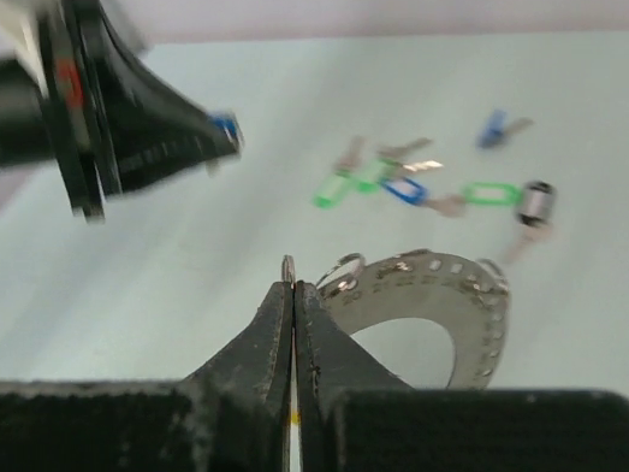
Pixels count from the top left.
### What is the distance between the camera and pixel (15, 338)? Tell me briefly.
Approximately 55.4 centimetres.

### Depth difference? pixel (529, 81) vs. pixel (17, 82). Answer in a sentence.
It's 31.4 centimetres farther away.

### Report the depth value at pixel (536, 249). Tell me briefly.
Roughly 42.5 centimetres from the viewpoint.

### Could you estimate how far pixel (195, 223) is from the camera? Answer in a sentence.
I'd estimate 57.7 centimetres.

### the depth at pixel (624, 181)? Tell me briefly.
Around 43.9 centimetres.

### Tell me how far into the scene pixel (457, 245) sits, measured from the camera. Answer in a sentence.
I'd say 45.2 centimetres.

